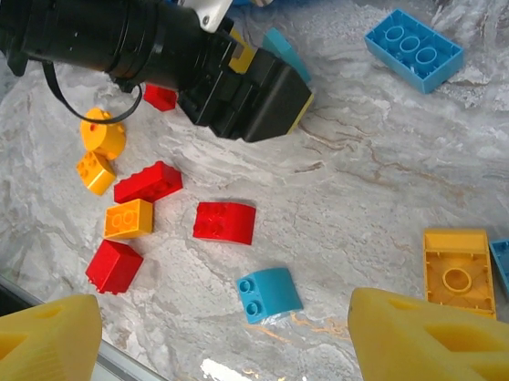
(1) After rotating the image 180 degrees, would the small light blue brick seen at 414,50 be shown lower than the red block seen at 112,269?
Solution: yes
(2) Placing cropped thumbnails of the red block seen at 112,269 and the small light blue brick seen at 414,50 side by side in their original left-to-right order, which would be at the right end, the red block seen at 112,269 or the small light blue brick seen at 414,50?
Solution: the small light blue brick
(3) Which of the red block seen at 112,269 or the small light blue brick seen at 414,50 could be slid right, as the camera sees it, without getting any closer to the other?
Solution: the small light blue brick
